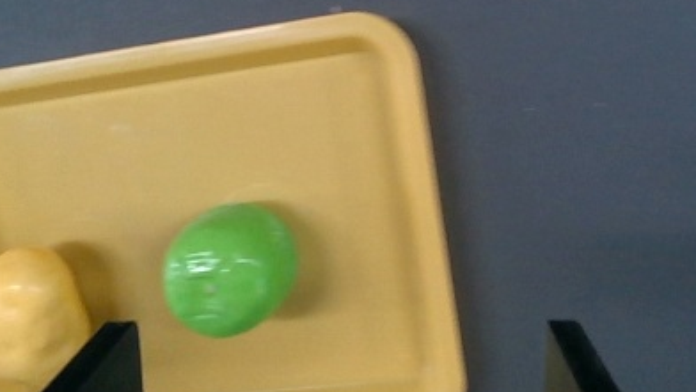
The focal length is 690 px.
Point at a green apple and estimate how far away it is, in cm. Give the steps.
Position in the image: (228, 268)
Opposite edges: (179, 321), (282, 218)
Size in the image = √((282 - 179)² + (321 - 218)²) = 146 px
True size ≈ 8.4 cm
Depth = focal length × true size / size in the image = 690 × 8.4 / 146 = 39.7 cm
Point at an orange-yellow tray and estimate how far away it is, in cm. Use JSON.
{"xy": [190, 132], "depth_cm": 44.3}
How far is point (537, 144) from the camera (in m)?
0.425
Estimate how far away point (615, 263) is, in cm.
42.9
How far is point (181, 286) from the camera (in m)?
0.381
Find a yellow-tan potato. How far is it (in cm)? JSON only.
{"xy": [29, 309], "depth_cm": 40.7}
